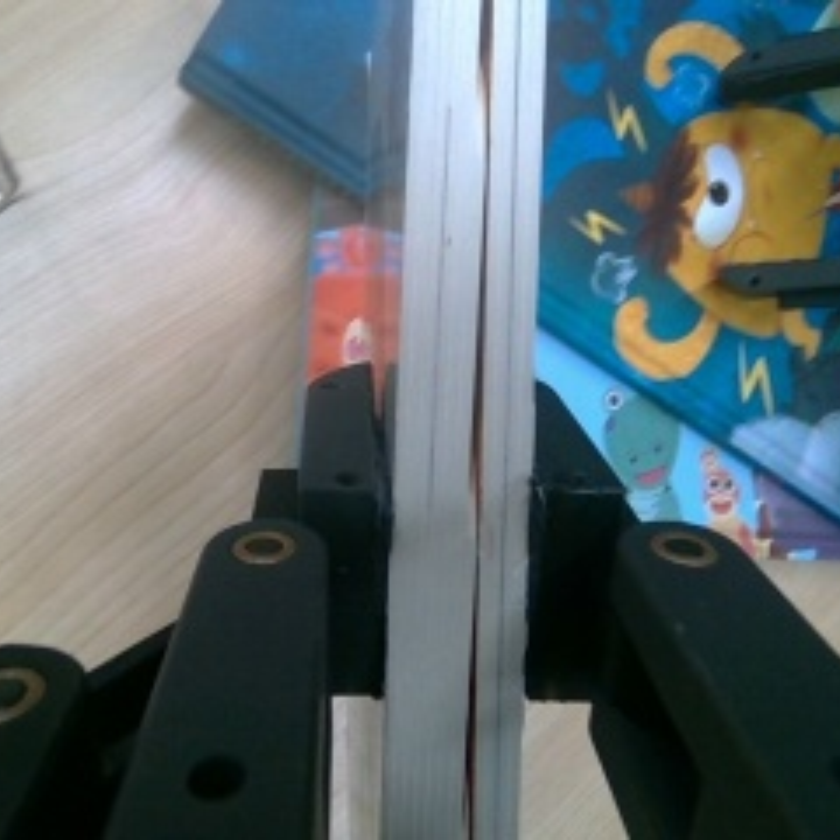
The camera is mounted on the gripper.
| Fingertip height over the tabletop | 146 mm |
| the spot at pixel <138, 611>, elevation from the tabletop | 0 mm |
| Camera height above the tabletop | 252 mm |
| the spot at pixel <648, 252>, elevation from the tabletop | 29 mm |
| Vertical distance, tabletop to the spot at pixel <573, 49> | 29 mm |
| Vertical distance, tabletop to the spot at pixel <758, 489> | 21 mm |
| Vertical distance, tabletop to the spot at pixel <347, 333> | 21 mm |
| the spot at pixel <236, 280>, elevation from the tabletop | 0 mm |
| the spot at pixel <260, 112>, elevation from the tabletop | 28 mm |
